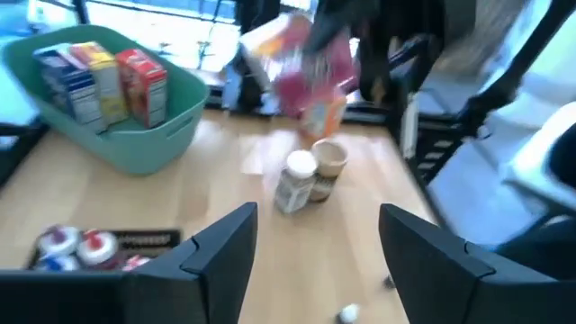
range to the point at (304, 43): 249 mm
how much farther the point at (182, 111) is than the point at (297, 65): 306 mm
estimated depth of the point at (380, 161): 660 mm
the point at (57, 166) distance to camera: 464 mm
the point at (229, 141) distance from lens: 596 mm
camera range to the point at (495, 234): 1745 mm
the point at (380, 161) to the point at (57, 166) dist: 612 mm
